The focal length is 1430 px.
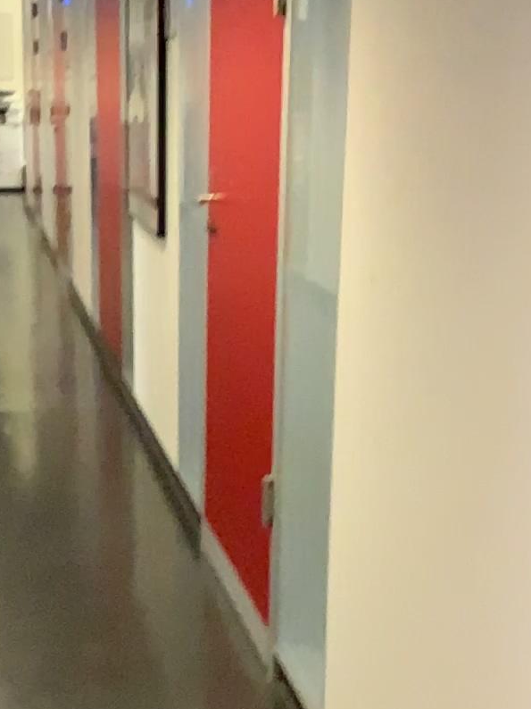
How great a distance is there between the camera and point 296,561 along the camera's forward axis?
10.5 ft

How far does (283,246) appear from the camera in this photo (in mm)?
3228

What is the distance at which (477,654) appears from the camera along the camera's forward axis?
2.05m

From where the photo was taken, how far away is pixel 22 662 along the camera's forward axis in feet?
11.1

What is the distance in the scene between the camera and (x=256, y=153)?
3.79 metres

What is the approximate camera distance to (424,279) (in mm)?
2290

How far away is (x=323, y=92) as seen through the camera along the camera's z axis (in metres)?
3.01

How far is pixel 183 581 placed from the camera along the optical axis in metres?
3.95

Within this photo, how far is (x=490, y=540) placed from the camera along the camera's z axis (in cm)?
200
